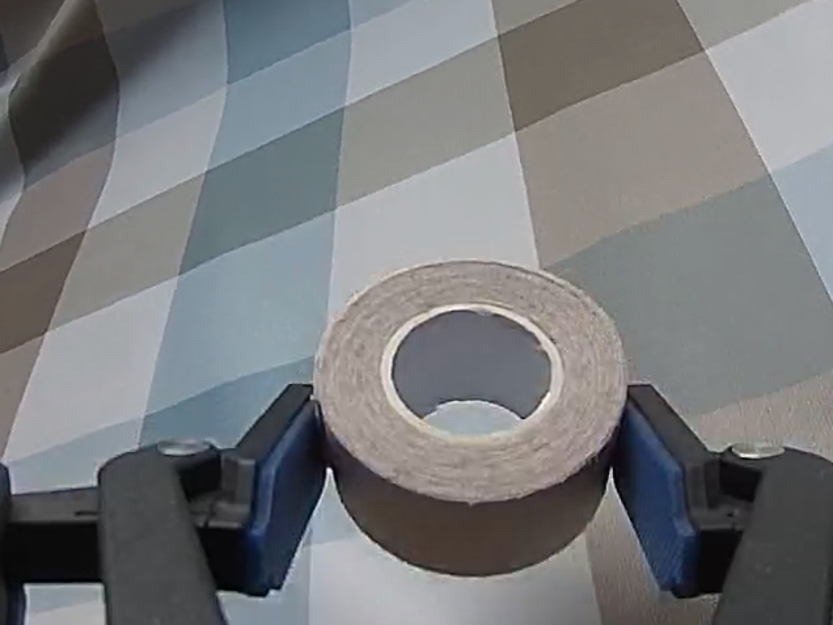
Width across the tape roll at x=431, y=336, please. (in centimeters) Roughly 4 cm.
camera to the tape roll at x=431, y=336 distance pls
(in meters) About 0.15 m.
